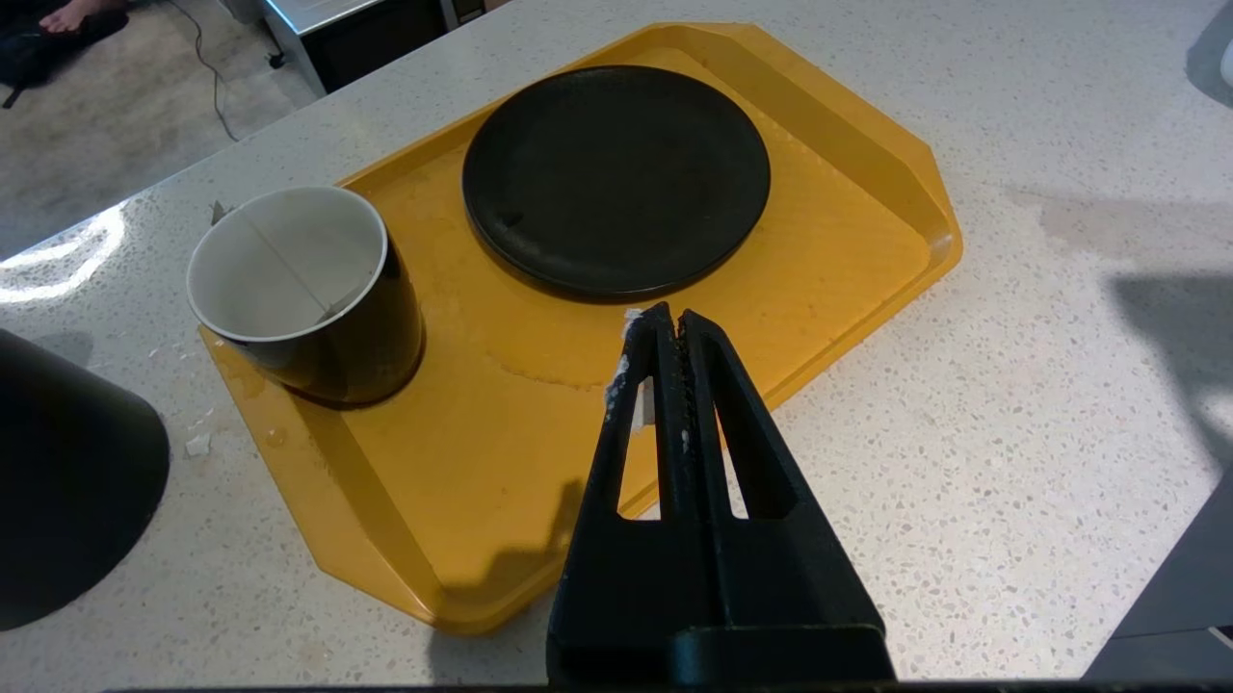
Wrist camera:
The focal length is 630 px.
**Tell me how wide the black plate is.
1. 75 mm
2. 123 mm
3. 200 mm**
3.

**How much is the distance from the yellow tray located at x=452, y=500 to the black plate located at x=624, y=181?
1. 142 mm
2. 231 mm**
2.

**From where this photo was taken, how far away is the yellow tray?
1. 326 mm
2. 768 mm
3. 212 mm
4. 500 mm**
1.

